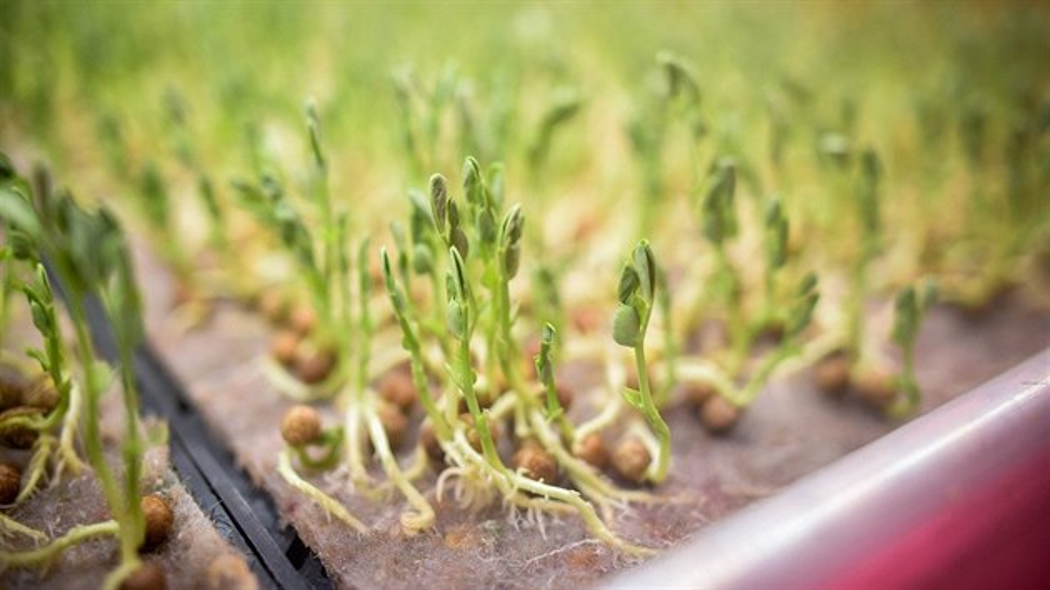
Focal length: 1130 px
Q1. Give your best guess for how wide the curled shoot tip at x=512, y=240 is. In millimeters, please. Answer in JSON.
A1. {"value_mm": 4}

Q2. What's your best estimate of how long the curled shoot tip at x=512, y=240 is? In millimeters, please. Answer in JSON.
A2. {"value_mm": 13}

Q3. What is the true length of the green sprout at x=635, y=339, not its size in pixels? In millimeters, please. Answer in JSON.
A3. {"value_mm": 41}

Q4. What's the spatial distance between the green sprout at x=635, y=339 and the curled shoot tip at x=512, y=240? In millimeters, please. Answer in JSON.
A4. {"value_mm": 29}

